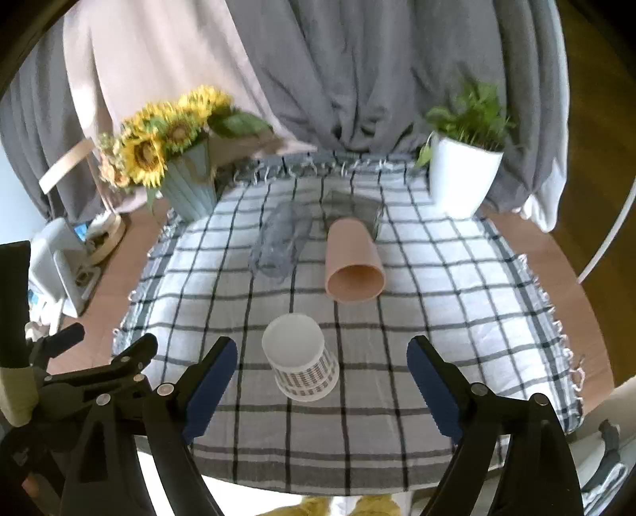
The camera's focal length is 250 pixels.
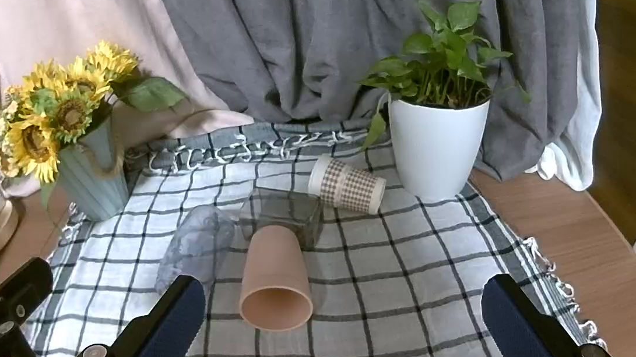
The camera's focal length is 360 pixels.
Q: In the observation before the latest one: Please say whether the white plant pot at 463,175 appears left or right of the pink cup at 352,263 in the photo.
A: Right
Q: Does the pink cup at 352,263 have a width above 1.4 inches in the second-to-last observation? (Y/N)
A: Y
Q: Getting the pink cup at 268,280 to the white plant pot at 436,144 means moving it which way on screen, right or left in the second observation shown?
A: Right
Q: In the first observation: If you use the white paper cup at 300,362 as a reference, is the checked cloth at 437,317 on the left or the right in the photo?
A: Right
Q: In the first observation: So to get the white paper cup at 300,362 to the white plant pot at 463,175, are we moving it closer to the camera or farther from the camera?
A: Farther
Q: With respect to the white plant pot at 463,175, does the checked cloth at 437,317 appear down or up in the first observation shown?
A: Down
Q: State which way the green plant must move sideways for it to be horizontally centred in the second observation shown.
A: Left
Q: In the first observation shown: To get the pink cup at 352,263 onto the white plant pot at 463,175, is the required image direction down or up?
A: Up
